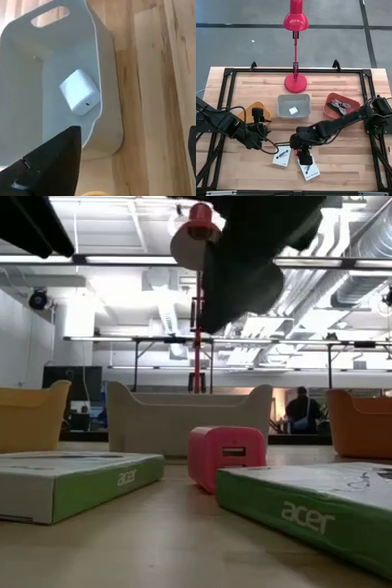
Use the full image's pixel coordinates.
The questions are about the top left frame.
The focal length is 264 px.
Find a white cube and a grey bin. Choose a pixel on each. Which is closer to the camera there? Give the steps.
White cube: pixel (80, 92), depth: about 33.4 cm
Grey bin: pixel (21, 35), depth: about 37.3 cm
Depths: 33.4 < 37.3
Closer to the camera: white cube
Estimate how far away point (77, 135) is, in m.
0.098
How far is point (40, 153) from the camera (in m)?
0.079
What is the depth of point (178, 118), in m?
0.293
